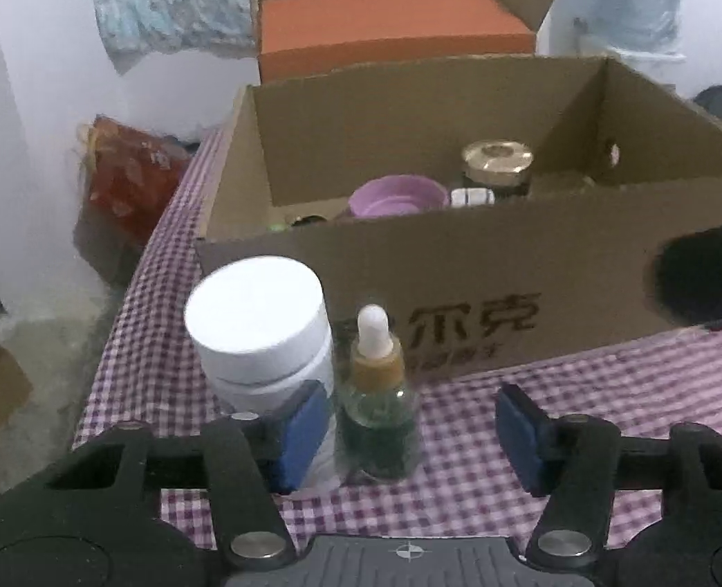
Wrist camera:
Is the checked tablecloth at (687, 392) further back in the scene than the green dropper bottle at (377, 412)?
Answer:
Yep.
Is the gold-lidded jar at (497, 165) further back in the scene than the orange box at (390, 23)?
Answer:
Nope.
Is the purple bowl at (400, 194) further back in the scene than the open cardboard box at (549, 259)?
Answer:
Yep.
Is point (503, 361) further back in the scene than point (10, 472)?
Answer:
Nope.
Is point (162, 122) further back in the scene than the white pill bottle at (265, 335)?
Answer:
Yep.
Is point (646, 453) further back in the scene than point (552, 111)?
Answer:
Nope.
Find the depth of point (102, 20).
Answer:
112.8 cm from the camera.
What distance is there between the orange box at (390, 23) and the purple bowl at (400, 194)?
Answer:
It's about 43.4 cm.
